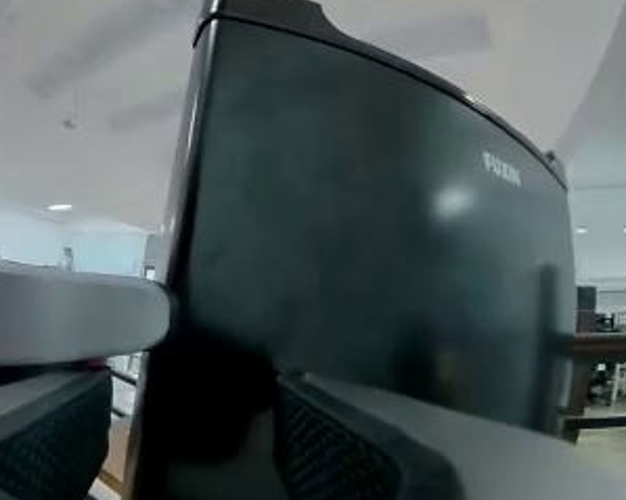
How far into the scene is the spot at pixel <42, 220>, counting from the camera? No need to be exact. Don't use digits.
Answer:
Thirteen feet.
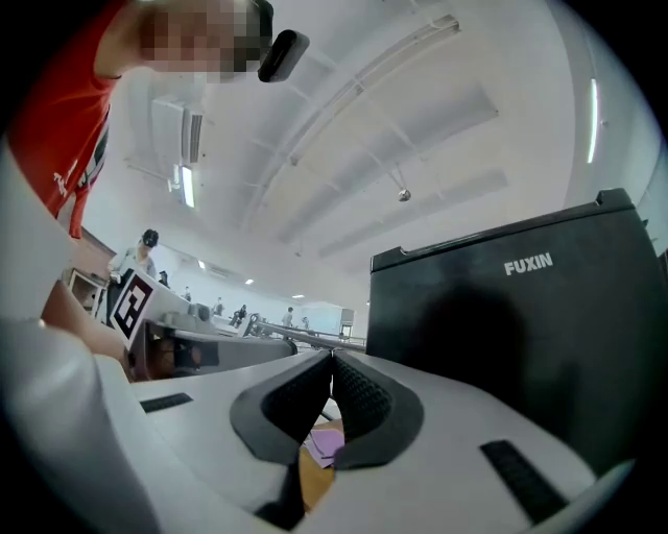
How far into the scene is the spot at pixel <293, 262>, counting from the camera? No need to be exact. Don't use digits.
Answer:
Seventeen feet.
